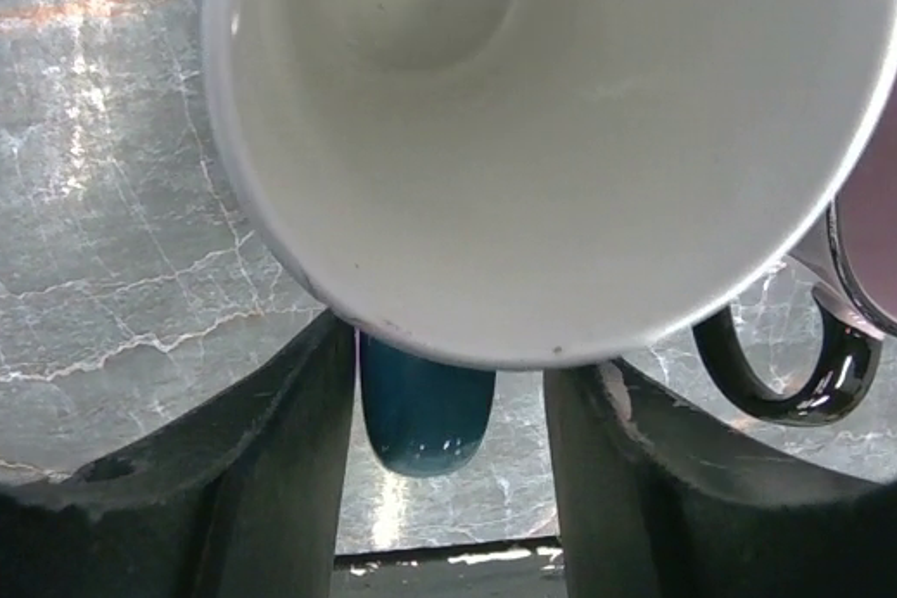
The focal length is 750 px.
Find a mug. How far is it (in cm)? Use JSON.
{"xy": [553, 12], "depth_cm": 13.4}
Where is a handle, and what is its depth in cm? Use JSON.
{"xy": [823, 401], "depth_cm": 15.5}
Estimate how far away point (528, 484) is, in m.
0.250
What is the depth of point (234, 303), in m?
0.196
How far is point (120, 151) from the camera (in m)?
0.173
